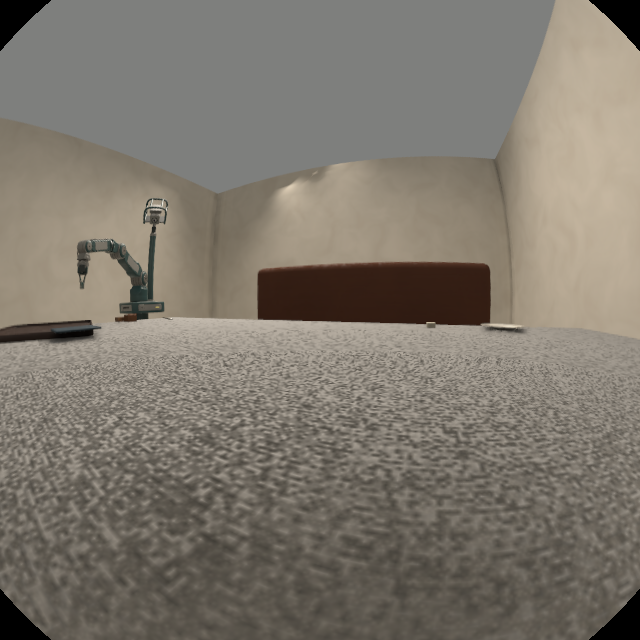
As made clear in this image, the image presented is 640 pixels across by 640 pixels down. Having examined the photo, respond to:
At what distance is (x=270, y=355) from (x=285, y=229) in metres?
3.32

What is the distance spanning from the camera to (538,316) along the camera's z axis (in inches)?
69.55

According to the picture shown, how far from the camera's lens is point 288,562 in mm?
59

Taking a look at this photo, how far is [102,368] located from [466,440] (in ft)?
1.44

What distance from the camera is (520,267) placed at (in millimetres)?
2149

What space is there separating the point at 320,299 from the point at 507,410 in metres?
1.69

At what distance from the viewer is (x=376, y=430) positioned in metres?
0.17

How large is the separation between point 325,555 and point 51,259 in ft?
10.44

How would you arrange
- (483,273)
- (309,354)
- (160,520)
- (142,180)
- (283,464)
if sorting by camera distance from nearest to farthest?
(160,520), (283,464), (309,354), (483,273), (142,180)

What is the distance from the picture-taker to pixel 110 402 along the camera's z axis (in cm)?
17.2

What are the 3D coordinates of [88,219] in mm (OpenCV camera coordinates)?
(-2618, -1137, 1824)

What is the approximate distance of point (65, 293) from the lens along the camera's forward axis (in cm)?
167.9

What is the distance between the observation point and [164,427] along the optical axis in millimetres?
150

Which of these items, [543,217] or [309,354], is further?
[543,217]

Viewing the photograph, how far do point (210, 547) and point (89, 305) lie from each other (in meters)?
3.20

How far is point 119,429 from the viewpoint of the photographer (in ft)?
0.43

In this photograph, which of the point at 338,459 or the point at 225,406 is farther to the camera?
the point at 225,406

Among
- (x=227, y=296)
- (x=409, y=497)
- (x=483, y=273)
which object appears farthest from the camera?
(x=227, y=296)

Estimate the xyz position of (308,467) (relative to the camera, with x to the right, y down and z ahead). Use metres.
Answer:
(-0.006, 0.082, 0.123)

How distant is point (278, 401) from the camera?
0.22m

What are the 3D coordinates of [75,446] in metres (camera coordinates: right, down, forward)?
(-0.162, 0.084, 0.094)

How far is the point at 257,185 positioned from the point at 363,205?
1788 mm

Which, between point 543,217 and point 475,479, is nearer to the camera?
point 475,479
